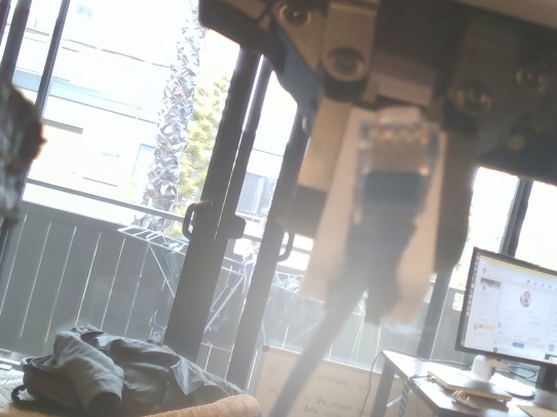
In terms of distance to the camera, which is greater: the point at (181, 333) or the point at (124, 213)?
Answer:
The point at (124, 213).
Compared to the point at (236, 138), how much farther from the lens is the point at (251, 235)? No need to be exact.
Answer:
0.5 m.
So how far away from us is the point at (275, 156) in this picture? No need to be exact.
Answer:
3.1 m.
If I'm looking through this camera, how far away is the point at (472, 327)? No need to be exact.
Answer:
2.1 m.
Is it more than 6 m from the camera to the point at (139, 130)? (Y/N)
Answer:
N.
